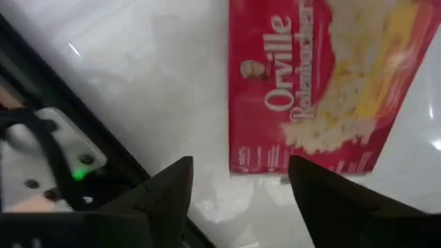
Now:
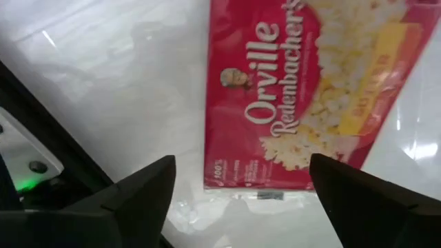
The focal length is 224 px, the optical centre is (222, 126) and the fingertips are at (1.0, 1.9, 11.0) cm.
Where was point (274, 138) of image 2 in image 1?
[294, 124]
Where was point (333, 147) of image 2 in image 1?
[352, 129]
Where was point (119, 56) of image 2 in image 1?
[144, 55]
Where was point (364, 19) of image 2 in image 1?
[375, 3]
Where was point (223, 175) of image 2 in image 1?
[247, 161]
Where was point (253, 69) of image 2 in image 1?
[270, 59]
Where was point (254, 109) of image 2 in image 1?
[273, 97]
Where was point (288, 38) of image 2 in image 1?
[301, 28]
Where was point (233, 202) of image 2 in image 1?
[257, 189]
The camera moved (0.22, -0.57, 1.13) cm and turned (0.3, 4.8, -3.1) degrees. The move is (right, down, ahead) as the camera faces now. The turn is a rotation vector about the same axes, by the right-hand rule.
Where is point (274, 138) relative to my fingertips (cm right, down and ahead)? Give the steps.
In image 1: (294, 124)
Lens distortion: small
Without the rotation = (294, 124) rotated by (-0.3, -4.8, 3.1) degrees = (274, 129)
Shift in y = 129 − 138 = -9 px, too small to triangulate
Estimated depth ≈ 12.9 cm
Right of the camera = (x − centre x) × depth ÷ focal length = (274 − 222) × 12.9 ÷ 224 = 3.0 cm
Down from the camera = (y − centre y) × depth ÷ focal length = (138 − 126) × 12.9 ÷ 224 = 0.7 cm
Offset = (right, down, depth) − fingertips = (3.0, 0.7, 12.9) − (1.0, 1.9, 11.0) = (2.0, -1.2, 1.9) cm
Is that point where the fingertips would close? no
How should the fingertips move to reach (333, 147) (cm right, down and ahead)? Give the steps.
In image 1: (352, 129)
Lens distortion: small
Without the rotation = (352, 129) rotated by (-0.3, -4.8, 3.1) degrees = (328, 136)
Shift in y = 136 − 147 = -11 px
Pixels from centre = 136 − 126 = 10 px
Depth = (focal length × move down − pixels from centre × move ahead) ÷ shift = (224 × (-0.57) − 10 × 1.13) ÷ (-11) = (-127.68 − 11.3) ÷ (-11) = -138.98 ÷ (-11) = 12.6 cm
Right of the camera = (x − centre x) × depth ÷ focal length = (333 − 222) × 12.6 ÷ 224 = 6.2 cm
Down from the camera = (y − centre y) × depth ÷ focal length = (147 − 126) × 12.6 ÷ 224 = 1.2 cm
Offset = (right, down, depth) − fingertips = (6.2, 1.2, 12.6) − (1.0, 1.9, 11.0) = (5.2, -0.7, 1.6) cm
Is that point where the fingertips would close? no
